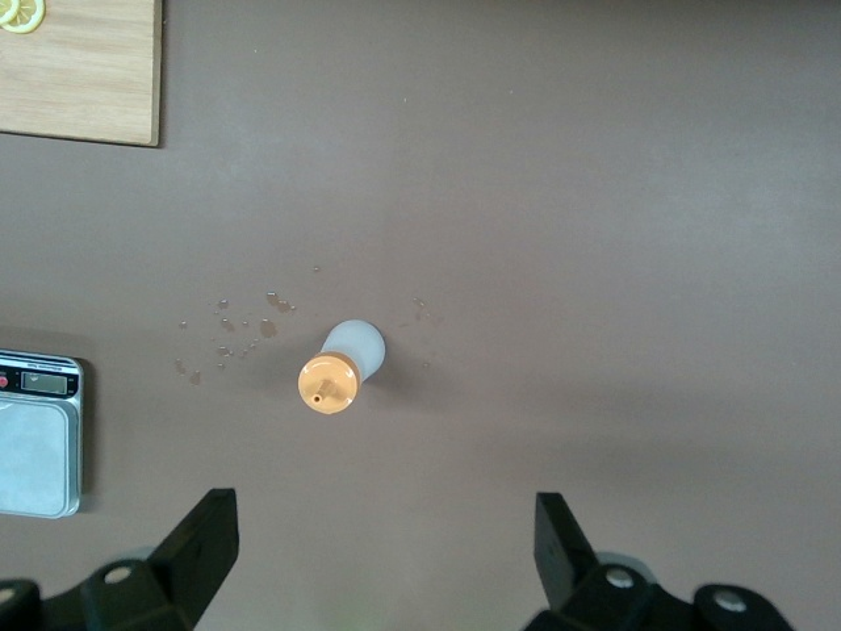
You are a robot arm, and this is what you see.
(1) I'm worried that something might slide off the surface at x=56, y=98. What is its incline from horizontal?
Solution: 1 deg
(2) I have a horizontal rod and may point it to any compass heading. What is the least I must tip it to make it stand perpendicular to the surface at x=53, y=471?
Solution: 89 deg
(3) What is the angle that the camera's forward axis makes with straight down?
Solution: 8 deg
